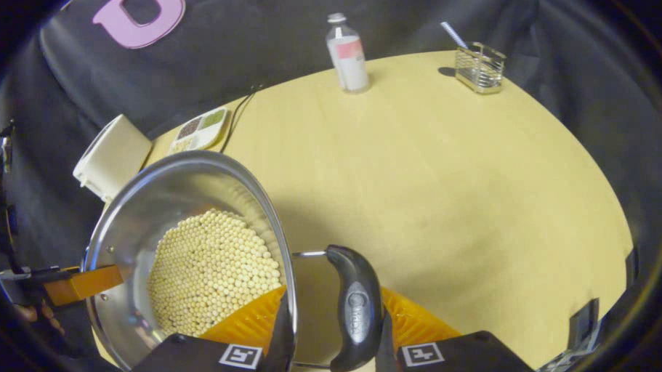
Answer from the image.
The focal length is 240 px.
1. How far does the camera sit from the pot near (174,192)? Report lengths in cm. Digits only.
20.2
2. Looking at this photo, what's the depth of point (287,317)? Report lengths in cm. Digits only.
9.6
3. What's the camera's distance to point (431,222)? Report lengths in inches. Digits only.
9.6
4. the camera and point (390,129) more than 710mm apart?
No
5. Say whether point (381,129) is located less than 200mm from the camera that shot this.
No
